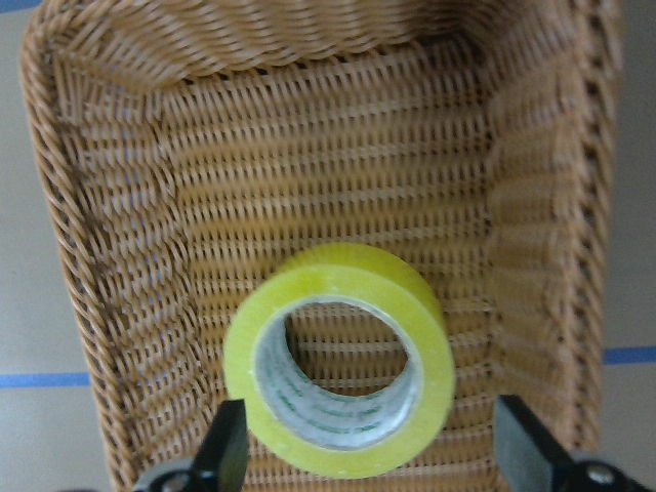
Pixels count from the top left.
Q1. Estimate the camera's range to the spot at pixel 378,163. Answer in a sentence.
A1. The range from the camera to the spot at pixel 378,163 is 9.8 inches.

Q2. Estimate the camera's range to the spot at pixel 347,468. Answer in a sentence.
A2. The range from the camera to the spot at pixel 347,468 is 9.5 inches.

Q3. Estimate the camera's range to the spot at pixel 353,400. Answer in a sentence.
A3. The range from the camera to the spot at pixel 353,400 is 10.9 inches.

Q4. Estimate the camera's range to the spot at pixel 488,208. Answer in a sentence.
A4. The range from the camera to the spot at pixel 488,208 is 9.6 inches.

